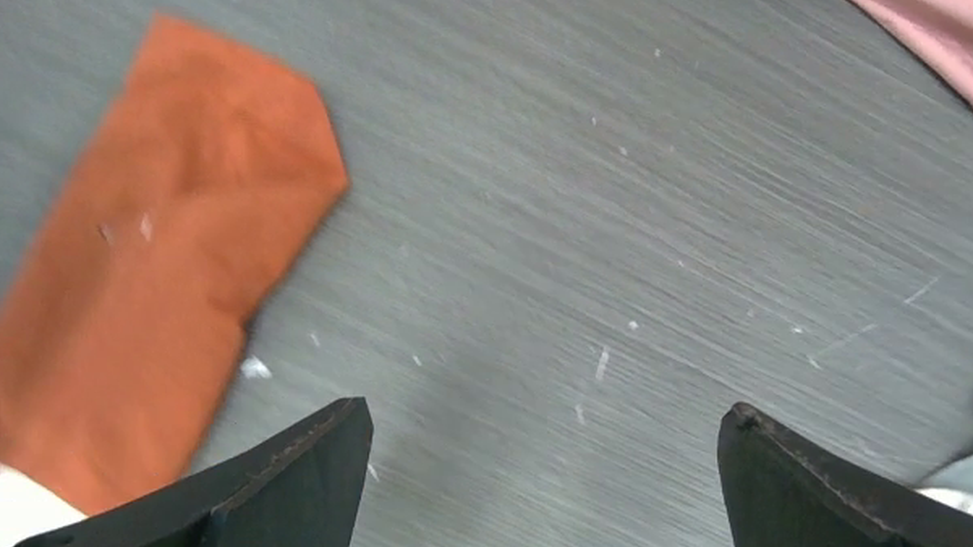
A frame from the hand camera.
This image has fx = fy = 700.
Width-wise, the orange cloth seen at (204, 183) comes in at ten centimetres.
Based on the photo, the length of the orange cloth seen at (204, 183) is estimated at twenty centimetres.
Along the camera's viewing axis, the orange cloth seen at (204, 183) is thirty centimetres out.
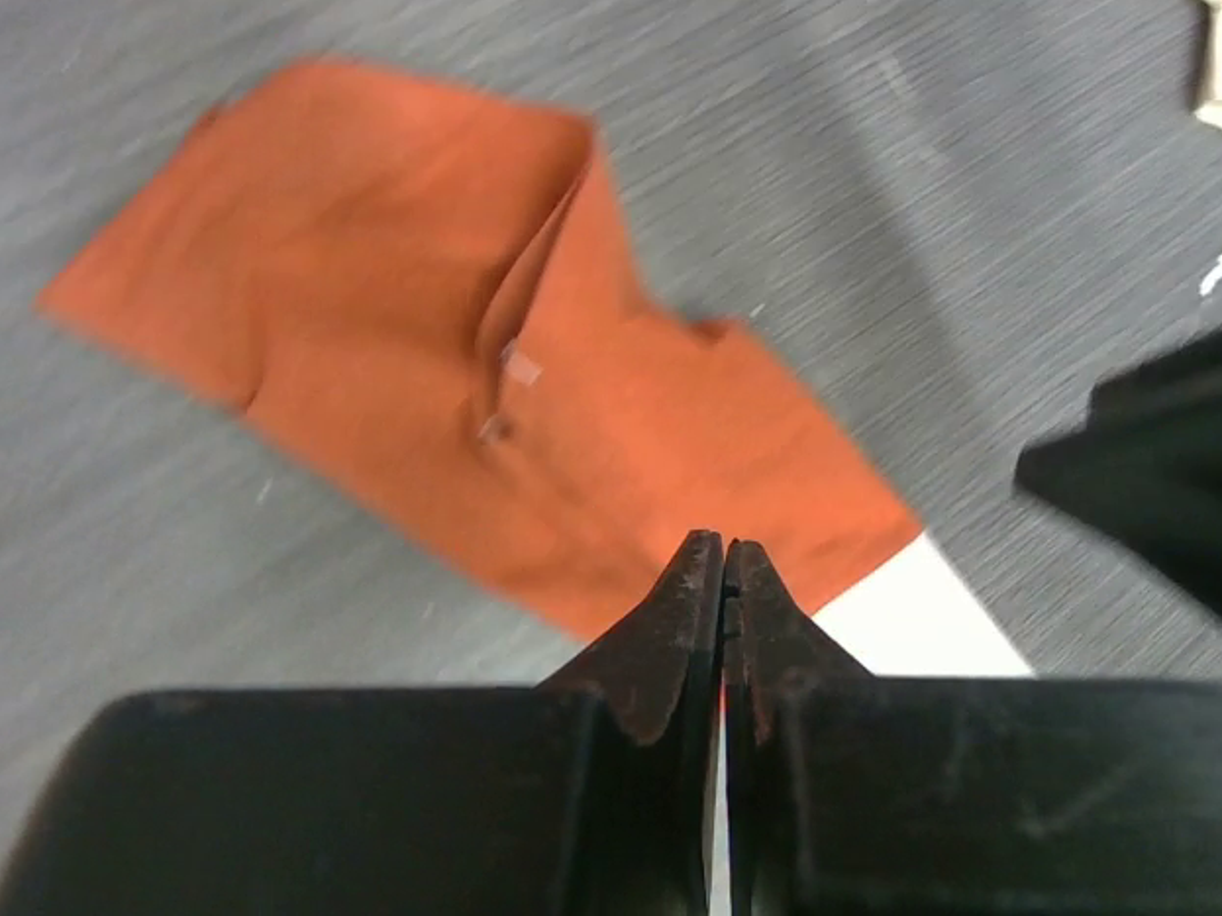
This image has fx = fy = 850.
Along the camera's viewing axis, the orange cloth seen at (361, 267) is twenty centimetres out.
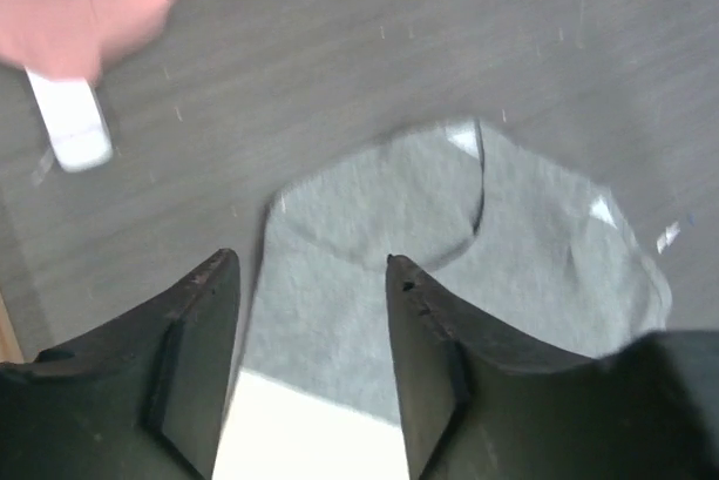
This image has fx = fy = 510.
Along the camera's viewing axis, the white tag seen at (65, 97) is twenty-eight centimetres out.
